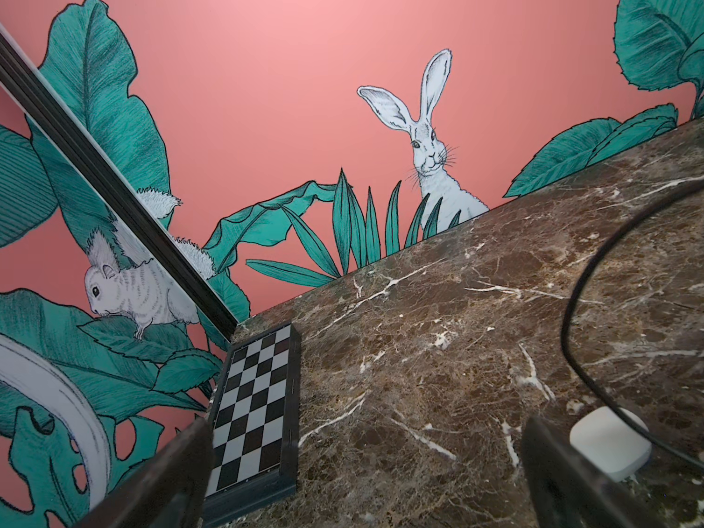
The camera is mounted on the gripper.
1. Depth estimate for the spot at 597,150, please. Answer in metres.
It's roughly 0.595 m from the lens.
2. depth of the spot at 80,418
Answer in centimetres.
It's roughly 41.3 cm from the lens.
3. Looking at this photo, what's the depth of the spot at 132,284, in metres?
0.566 m or so.
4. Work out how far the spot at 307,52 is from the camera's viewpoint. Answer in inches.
Roughly 19.9 in from the viewpoint.
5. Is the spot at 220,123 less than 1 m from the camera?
yes
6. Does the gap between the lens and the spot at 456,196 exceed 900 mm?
no
